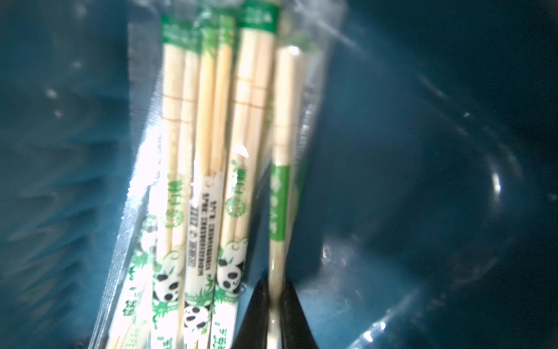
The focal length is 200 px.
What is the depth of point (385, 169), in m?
0.070
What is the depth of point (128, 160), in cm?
7.4
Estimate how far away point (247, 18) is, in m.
0.052
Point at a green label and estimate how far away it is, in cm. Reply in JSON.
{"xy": [280, 171], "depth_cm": 6.4}
